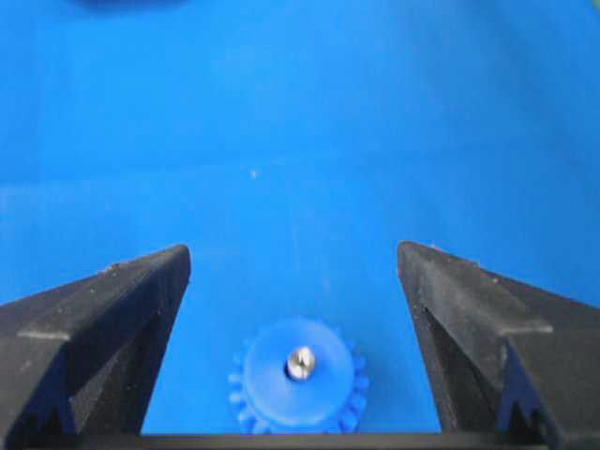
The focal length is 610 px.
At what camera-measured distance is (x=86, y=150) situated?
1.279ft

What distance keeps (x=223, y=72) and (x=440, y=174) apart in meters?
0.17

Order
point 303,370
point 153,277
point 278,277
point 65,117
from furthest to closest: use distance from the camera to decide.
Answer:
point 65,117 > point 278,277 > point 303,370 > point 153,277

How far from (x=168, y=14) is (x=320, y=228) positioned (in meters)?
0.23

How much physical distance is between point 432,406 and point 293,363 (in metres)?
0.08

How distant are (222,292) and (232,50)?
200 mm

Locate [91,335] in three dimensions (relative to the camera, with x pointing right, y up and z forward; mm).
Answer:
(-31, -15, 92)

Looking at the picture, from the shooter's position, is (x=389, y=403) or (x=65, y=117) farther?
(x=65, y=117)

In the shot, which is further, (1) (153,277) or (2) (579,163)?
(2) (579,163)

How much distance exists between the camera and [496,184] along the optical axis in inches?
14.82

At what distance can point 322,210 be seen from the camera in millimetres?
365

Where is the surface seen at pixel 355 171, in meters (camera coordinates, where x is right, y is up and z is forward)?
(0.037, 0.039, 0.382)

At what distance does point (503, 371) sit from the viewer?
8.7cm

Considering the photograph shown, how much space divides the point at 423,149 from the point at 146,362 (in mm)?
297

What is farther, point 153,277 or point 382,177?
point 382,177

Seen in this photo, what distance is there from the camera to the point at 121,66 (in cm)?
43.4

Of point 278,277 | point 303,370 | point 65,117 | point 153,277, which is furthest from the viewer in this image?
point 65,117

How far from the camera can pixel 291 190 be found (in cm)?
37.3

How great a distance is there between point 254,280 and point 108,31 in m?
0.24

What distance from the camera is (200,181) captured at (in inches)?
14.83

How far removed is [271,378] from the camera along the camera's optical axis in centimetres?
26.4

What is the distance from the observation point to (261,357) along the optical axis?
26.9cm

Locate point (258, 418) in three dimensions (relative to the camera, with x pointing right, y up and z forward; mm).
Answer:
(-16, -80, 265)
